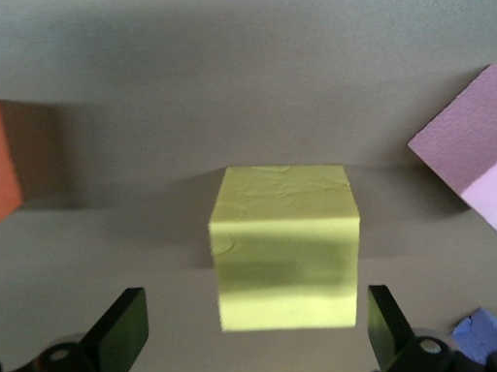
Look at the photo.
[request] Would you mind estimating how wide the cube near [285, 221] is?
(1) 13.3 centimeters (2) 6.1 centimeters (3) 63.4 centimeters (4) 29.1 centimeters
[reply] 2
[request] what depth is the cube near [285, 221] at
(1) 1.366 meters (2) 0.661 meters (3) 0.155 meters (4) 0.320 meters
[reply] 3
